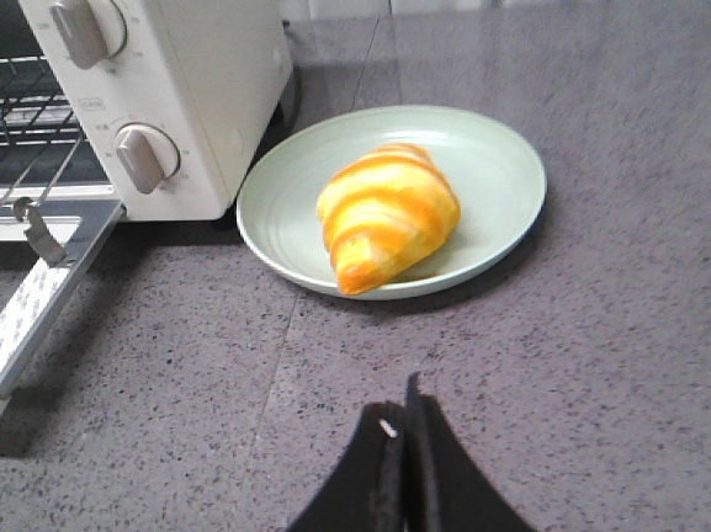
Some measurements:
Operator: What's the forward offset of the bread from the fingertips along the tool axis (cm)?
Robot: 21 centimetres
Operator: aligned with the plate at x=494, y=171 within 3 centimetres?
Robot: no
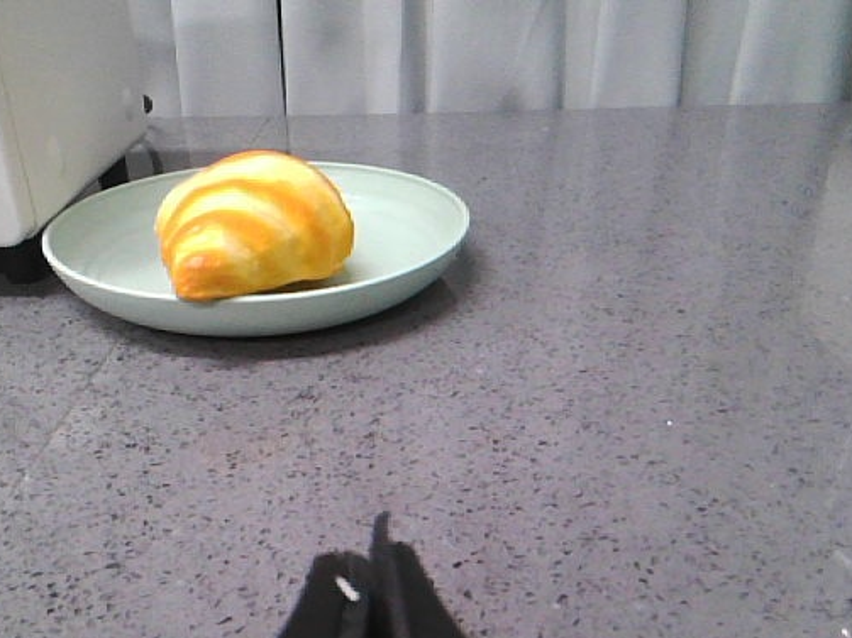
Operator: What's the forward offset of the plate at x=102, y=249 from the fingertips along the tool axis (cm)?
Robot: 30 centimetres
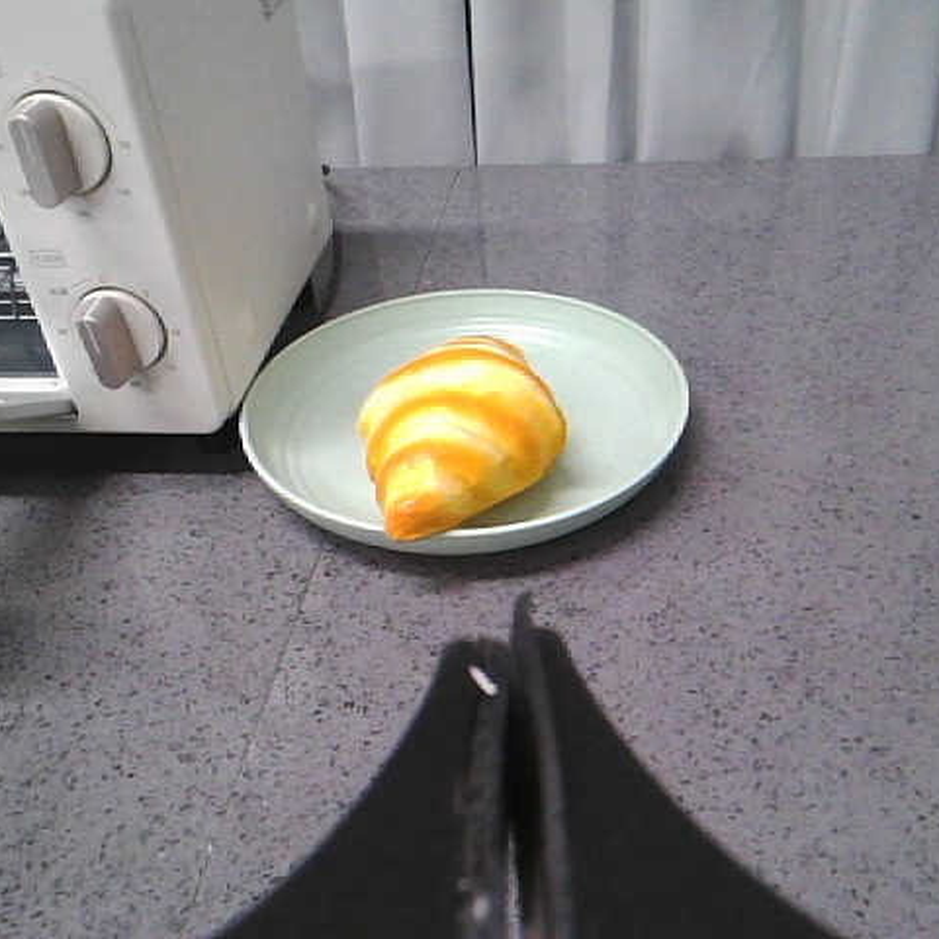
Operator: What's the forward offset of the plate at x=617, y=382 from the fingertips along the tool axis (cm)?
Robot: 34 centimetres
